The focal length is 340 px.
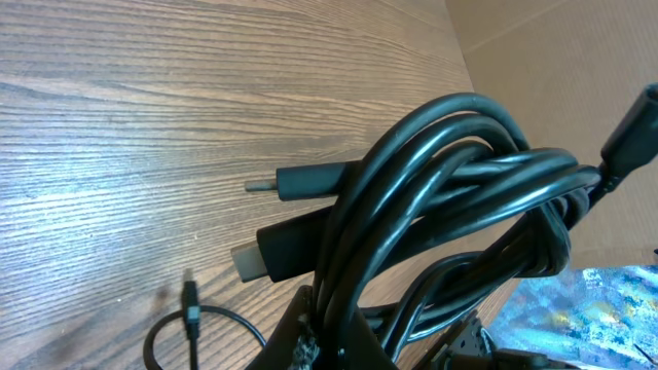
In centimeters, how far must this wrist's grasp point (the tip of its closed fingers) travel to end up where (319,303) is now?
2.2

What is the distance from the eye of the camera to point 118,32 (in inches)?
10.64

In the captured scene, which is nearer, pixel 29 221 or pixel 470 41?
pixel 29 221

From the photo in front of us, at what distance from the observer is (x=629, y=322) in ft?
2.448

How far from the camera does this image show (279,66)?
39.1 centimetres

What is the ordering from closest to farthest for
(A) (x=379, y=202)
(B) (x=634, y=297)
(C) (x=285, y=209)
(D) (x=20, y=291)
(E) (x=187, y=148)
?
1. (A) (x=379, y=202)
2. (D) (x=20, y=291)
3. (E) (x=187, y=148)
4. (C) (x=285, y=209)
5. (B) (x=634, y=297)

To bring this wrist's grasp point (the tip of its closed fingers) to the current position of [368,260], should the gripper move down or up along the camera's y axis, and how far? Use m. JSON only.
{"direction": "up", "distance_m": 0.018}

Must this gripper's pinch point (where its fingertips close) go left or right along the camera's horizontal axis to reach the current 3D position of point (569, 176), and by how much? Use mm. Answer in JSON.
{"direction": "right", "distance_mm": 65}

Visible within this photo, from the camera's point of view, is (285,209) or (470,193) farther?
(285,209)

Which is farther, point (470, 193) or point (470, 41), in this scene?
point (470, 41)

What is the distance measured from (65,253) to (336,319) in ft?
0.733

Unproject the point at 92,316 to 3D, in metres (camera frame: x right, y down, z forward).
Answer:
(-0.155, 0.085, 0.215)

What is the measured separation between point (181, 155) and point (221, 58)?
117mm

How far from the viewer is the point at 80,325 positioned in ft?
0.688

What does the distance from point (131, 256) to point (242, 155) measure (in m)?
0.131

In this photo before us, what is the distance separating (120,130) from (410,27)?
1.996ft

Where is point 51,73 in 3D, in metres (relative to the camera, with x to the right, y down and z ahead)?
(-0.195, -0.079, 0.232)

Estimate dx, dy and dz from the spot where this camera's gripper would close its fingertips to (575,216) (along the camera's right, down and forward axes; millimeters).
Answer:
(80, -24, 11)

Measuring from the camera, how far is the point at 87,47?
252 mm

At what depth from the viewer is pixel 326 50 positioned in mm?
462

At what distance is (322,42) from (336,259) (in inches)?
17.41

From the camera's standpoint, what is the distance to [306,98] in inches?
16.18

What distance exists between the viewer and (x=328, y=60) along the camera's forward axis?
0.461m

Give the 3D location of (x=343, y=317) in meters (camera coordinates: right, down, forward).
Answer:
(0.003, 0.029, 0.073)

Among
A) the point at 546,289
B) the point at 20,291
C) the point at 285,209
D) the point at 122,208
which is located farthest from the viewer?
the point at 546,289

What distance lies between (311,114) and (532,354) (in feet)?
1.184

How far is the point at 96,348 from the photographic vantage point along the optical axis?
0.696 ft
